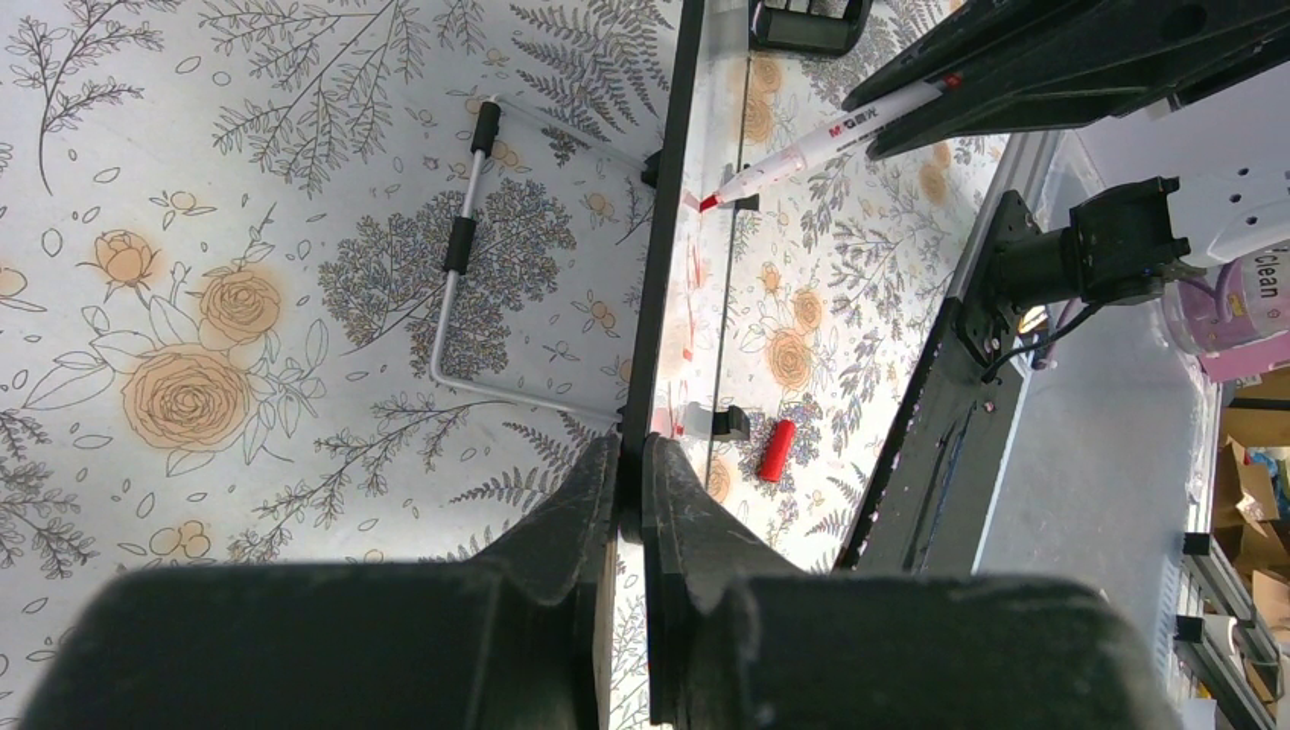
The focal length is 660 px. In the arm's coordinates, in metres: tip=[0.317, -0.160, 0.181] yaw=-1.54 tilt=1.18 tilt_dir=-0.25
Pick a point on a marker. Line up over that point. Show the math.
Marker: pixel (845, 133)
Going straight down, the gripper lands at: (427, 486)
Offset right in the picture ≈ 0.066 m
Offset up in the picture ≈ 0.100 m
Picture right, in the arm's axes = (cos(yaw), sin(yaw)) = (cos(-1.54), sin(-1.54)) = (0.031, -1.000)
Picture up, in the arm's axes = (-sin(yaw), cos(yaw)) = (1.000, 0.031)
Move = offset right × picture right + offset up × picture up = 0.066 × (0.031, -1.000) + 0.100 × (1.000, 0.031) = (0.102, -0.063) m
Target = tip + move = (0.317, -0.160) + (0.102, -0.063) = (0.419, -0.223) m
Length of the move = √(0.102² + (-0.063)²) = 0.120 m
Lined up already (within 0.02 m)? 0.120 ≥ 0.02, so no
